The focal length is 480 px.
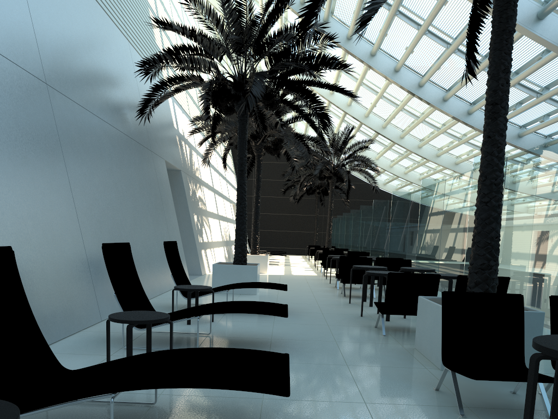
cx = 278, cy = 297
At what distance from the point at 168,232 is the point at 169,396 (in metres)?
8.39

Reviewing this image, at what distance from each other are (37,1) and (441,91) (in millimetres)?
13313

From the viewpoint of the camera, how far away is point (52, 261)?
18.6 feet

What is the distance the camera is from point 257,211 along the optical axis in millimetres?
16573

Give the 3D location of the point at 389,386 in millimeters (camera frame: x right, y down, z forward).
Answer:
(990, 793, 4260)

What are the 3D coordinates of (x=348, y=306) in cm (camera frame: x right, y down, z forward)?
(136, 16, 931)

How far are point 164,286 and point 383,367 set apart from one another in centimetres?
659

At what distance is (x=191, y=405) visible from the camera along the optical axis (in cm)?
360

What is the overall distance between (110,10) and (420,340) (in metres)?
9.51

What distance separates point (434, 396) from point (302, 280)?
10.6 m

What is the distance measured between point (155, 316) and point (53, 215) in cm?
252

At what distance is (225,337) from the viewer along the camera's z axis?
6.05 m

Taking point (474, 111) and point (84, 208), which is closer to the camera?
point (84, 208)

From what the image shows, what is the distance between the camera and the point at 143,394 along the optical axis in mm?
3800

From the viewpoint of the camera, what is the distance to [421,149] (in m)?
22.2

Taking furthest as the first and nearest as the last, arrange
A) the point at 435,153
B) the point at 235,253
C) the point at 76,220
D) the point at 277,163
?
the point at 277,163 → the point at 435,153 → the point at 235,253 → the point at 76,220

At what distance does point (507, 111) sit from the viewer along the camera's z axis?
5056 millimetres

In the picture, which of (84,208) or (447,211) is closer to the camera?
(84,208)

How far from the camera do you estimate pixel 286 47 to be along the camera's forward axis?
9832mm

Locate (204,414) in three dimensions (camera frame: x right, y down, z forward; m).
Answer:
(-0.54, 0.84, 3.42)

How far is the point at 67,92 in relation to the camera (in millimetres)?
7016

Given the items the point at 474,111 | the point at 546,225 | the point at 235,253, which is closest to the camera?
the point at 546,225

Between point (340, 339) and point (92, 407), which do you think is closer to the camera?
point (92, 407)
